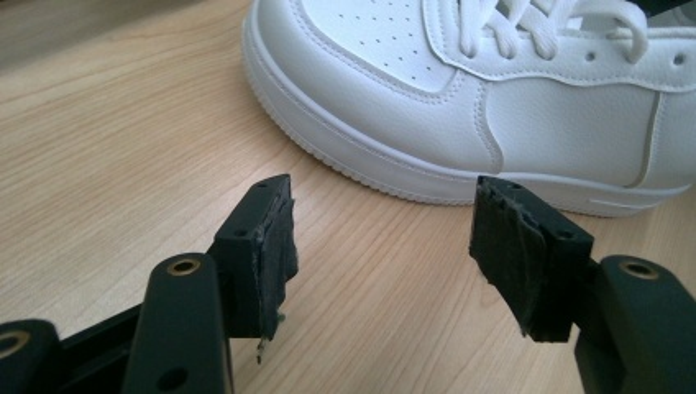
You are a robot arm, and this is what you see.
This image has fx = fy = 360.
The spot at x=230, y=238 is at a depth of 73mm.
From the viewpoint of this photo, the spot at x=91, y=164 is 149mm away.
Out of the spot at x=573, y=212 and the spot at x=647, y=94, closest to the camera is the spot at x=647, y=94.
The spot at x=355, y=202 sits 180mm from the camera.
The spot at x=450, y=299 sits 175mm from the camera.
